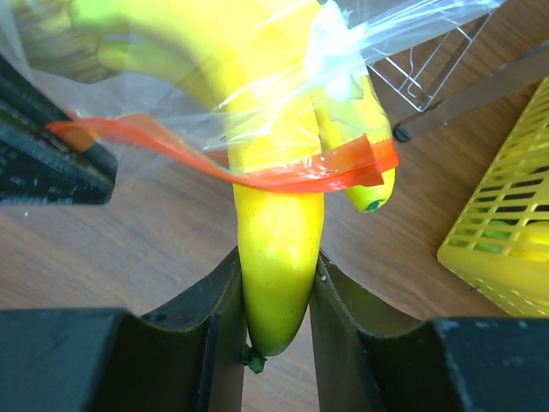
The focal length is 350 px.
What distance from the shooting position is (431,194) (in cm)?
40.3

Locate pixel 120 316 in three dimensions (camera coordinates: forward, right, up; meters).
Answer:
(0.035, -0.016, -0.011)

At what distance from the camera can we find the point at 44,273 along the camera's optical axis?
34.4cm

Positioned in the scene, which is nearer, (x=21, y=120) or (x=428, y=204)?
(x=21, y=120)

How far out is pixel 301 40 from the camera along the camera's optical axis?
0.378 feet

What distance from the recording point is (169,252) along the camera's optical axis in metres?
0.360

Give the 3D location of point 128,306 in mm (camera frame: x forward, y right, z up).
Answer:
(353, -149, -103)

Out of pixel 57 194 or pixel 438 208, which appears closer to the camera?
pixel 57 194

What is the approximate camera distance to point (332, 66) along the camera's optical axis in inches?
4.64

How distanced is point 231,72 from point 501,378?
0.108 meters

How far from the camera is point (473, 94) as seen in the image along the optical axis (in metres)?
0.279

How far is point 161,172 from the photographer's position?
0.362 m

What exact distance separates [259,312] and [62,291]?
0.318 m

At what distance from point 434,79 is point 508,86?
16.9cm

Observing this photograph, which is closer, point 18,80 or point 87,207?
point 18,80

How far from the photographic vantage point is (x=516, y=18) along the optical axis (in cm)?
42.6

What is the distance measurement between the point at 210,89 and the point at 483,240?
12.14 inches

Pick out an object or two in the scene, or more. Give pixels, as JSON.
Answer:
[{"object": "zip-top bag", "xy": [390, 33]}]
